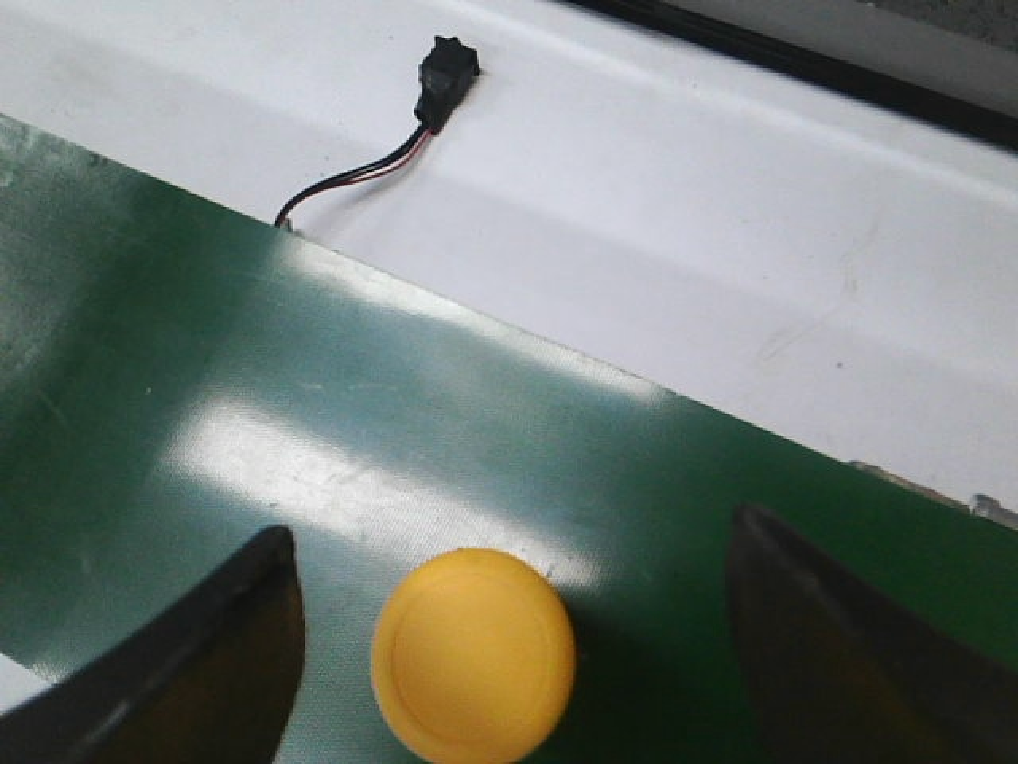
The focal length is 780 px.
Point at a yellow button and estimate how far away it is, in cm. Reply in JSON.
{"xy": [471, 651], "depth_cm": 13.5}
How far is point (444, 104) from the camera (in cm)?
34.2
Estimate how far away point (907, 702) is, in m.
0.067
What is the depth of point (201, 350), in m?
0.243
